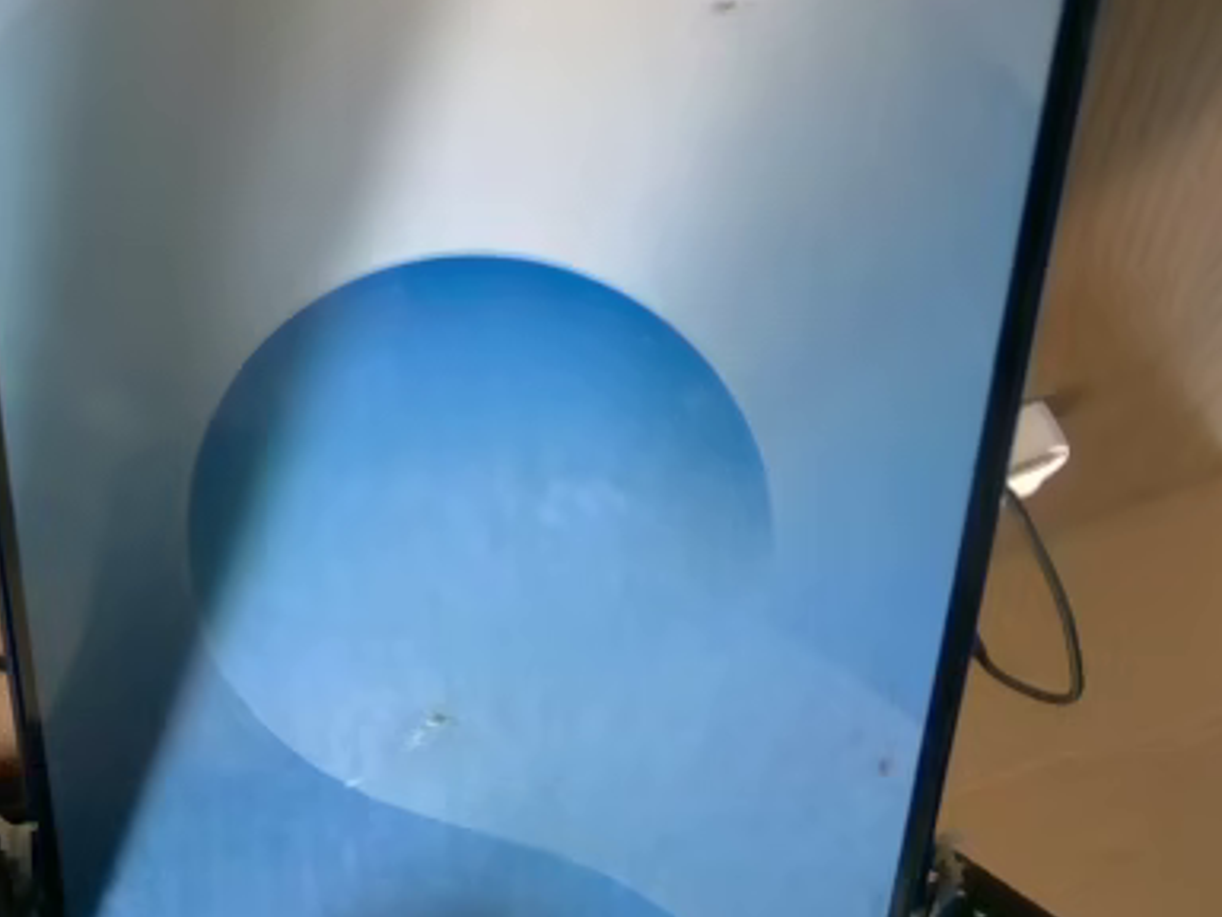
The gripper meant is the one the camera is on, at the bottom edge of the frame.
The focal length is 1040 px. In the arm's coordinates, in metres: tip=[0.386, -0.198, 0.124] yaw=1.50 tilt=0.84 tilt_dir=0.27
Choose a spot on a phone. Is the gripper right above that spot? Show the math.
Phone: pixel (504, 265)
Where the gripper would land: (469, 901)
Offset right in the picture ≈ 0.016 m
Offset up in the picture ≈ 0.039 m
Picture right, in the arm's axes = (cos(yaw), sin(yaw)) = (cos(1.50), sin(1.50)) = (0.071, 0.997)
Picture up, in the arm's axes = (-sin(yaw), cos(yaw)) = (-0.997, 0.071)
Move = offset right × picture right + offset up × picture up = 0.016 × (0.071, 0.997) + 0.039 × (-0.997, 0.071) = (-0.038, 0.019) m
Target = tip + move = (0.386, -0.198) + (-0.038, 0.019) = (0.348, -0.179) m
Length of the move = √((-0.038)² + 0.019²) = 0.042 m
Lined up (within 0.02 m)? 0.042 ≥ 0.02, so no
